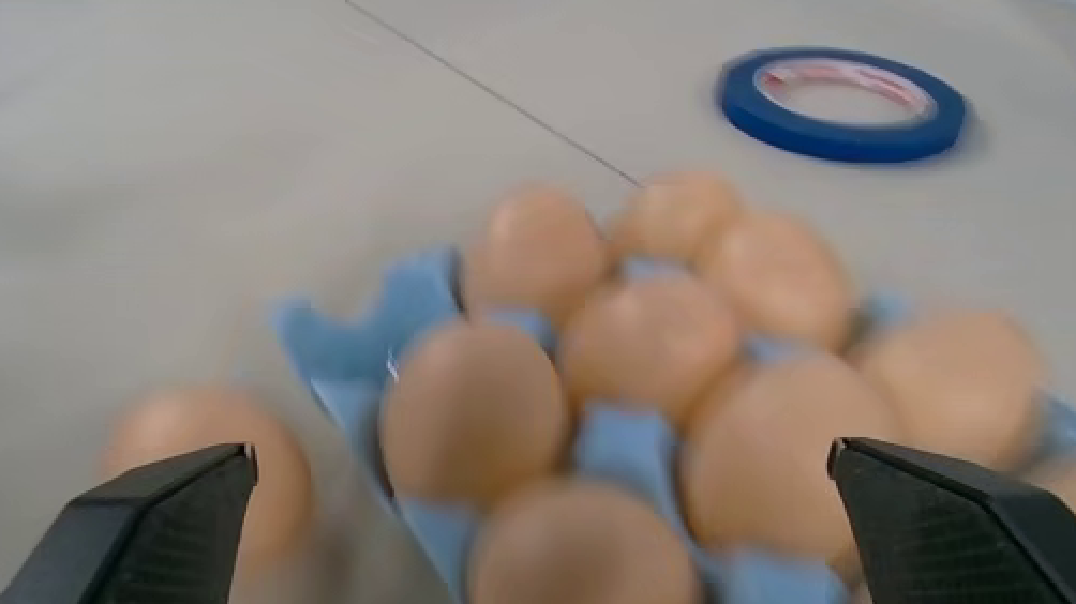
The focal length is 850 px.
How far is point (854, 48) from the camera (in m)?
0.491
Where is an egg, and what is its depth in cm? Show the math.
Location: (586, 594)
Edges: (470, 570), (702, 596)
Size in pixels = √((702 − 470)² + (596 − 570)²) = 233 px
True size ≈ 4.2 cm
Distance = focal length × true size ÷ size in pixels = 850 × 4.2 ÷ 233 = 15.3 cm
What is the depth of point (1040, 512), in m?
0.072
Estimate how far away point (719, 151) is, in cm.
38.6
